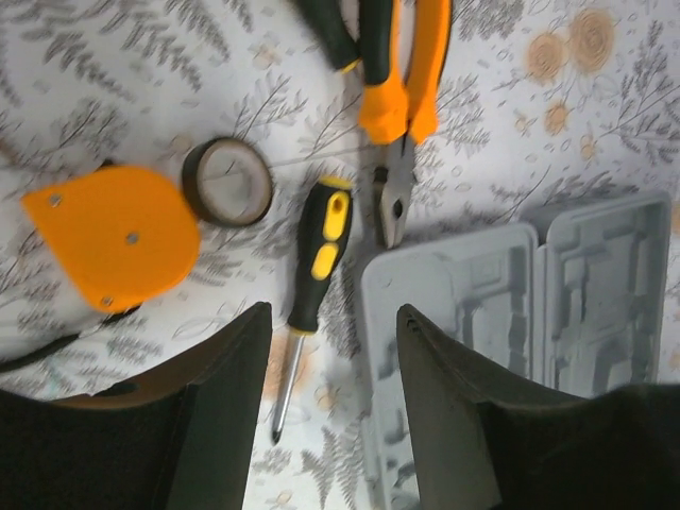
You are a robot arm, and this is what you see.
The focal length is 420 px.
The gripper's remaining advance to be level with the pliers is 3.9 inches.
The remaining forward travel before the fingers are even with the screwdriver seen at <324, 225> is 2.4 inches.
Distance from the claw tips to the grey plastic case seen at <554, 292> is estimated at 8.1 inches.
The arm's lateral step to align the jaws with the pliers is 1.2 inches right.
